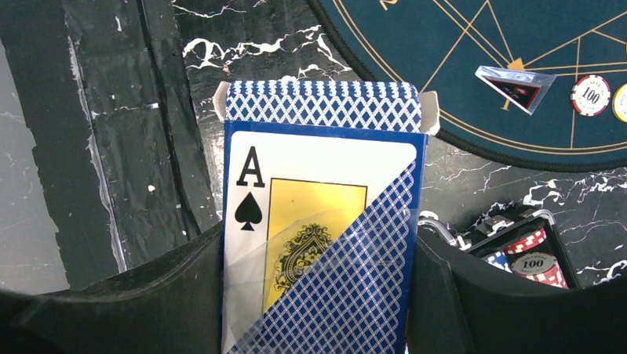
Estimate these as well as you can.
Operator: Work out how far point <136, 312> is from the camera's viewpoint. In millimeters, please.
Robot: About 63 millimeters
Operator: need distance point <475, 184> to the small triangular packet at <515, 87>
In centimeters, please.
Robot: About 9.9 centimeters
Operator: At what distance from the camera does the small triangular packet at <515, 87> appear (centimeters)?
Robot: About 30.0 centimeters
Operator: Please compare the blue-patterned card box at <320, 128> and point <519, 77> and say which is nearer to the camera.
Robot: The blue-patterned card box at <320, 128>
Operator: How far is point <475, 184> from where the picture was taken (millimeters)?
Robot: About 340 millimeters
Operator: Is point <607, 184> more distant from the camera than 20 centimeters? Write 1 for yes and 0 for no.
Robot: 1
